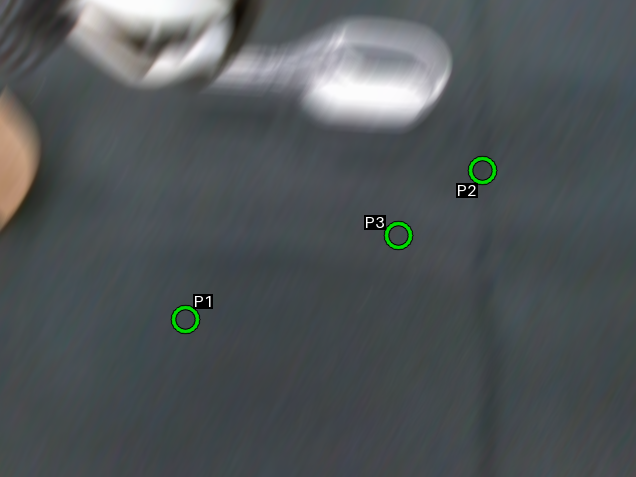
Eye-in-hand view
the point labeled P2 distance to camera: 243 mm
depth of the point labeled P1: 223 mm
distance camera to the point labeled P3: 233 mm
